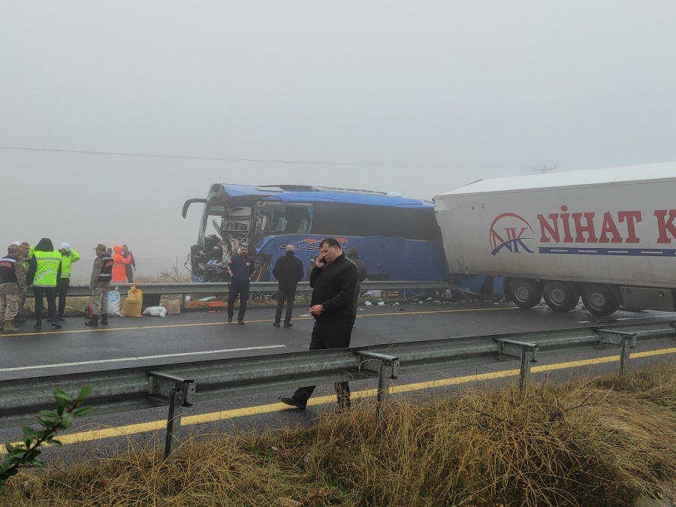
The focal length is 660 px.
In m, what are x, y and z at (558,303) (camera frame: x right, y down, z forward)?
(5.58, 1.27, 16.75)

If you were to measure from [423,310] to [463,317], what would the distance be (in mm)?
1608

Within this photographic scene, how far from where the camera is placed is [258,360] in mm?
4361

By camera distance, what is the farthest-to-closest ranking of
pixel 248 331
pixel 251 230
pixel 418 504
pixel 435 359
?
pixel 251 230, pixel 248 331, pixel 435 359, pixel 418 504

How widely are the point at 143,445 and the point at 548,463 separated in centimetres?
249

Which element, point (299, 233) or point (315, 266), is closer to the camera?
point (315, 266)

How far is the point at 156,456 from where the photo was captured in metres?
3.79

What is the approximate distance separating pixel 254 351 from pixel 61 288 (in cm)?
513

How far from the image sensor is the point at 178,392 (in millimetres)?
3777

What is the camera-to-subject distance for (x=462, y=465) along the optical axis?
384 cm

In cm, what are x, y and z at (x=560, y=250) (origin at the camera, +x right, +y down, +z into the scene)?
(534, -7, 1587)

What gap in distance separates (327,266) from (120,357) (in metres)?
4.16

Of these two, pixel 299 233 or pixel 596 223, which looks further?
pixel 299 233

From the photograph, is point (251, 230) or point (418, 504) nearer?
point (418, 504)

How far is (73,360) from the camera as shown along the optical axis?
8.69 metres

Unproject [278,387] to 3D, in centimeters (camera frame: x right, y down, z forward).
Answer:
(-40, 90, 443)

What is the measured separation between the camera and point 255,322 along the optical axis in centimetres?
1346

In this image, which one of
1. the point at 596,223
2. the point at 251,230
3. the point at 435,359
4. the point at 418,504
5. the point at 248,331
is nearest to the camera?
the point at 418,504

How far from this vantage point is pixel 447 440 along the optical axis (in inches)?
161

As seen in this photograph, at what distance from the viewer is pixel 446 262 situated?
20.2 meters

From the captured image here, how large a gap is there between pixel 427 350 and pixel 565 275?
1175 cm

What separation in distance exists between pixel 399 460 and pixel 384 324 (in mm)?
9669

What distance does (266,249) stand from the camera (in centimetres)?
1818
